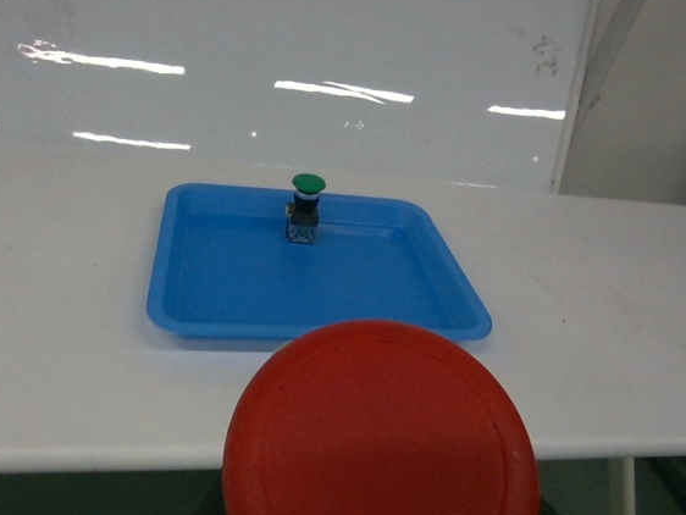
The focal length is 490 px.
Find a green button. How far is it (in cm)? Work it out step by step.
Pixel: (308, 182)
Endpoints: (293, 184), (325, 184)
Size in the image = 325 - 293 = 32 px
Physical size ~ 3.5 cm
Depth = focal length * physical size / size in the image = 490 * 3.5 / 32 = 53.6 cm
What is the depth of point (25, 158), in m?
0.650
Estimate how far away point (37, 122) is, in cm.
68.3
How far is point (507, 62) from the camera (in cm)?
77.3
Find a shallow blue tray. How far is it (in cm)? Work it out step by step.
Pixel: (228, 276)
Endpoints: (155, 258), (461, 272)
Size in the image = sqrt((461 - 155)**2 + (272 - 258)**2) = 306 px
Physical size ~ 32.2 cm
Depth = focal length * physical size / size in the image = 490 * 32.2 / 306 = 51.6 cm
